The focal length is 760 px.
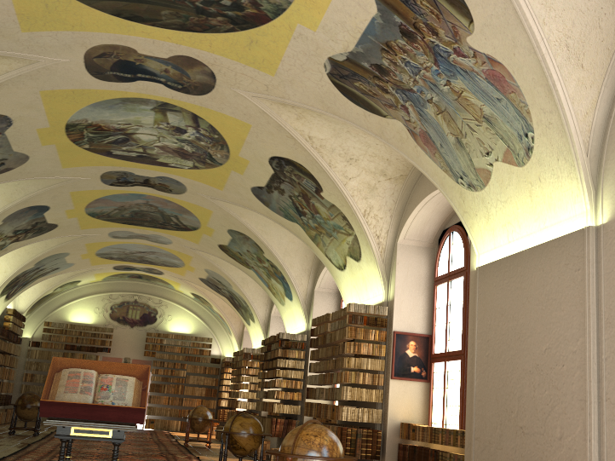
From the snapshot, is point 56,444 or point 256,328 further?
point 256,328

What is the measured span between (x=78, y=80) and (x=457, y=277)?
8.39 meters

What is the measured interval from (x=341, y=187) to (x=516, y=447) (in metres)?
7.28

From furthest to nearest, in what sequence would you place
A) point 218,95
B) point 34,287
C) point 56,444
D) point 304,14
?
point 34,287 → point 56,444 → point 218,95 → point 304,14

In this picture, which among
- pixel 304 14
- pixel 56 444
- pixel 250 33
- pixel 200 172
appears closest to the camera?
pixel 304 14

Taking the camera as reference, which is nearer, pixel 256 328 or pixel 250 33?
pixel 250 33

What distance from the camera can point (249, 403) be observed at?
30.6 meters

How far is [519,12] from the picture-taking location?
8.55 metres

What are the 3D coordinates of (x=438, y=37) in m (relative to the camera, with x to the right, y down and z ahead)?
(1.73, -2.55, 9.93)

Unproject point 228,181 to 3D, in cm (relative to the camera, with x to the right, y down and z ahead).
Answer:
(-207, -128, 1985)

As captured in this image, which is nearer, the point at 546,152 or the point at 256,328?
the point at 546,152

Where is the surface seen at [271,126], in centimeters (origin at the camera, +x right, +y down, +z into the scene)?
(-74, -212, 1537)

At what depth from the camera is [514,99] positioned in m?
9.66

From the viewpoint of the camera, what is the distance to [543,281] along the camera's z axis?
32.9 feet

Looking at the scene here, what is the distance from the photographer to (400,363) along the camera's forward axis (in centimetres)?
1593

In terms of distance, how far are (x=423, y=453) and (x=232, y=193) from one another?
9.30 m

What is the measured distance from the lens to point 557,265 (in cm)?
970

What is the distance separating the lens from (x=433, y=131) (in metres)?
11.7

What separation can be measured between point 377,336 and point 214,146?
19.1 feet

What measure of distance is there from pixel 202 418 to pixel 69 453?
54.5ft

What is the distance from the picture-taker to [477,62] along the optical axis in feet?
32.0

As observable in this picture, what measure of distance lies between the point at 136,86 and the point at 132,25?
2571 millimetres

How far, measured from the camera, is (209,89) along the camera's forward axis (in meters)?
14.6
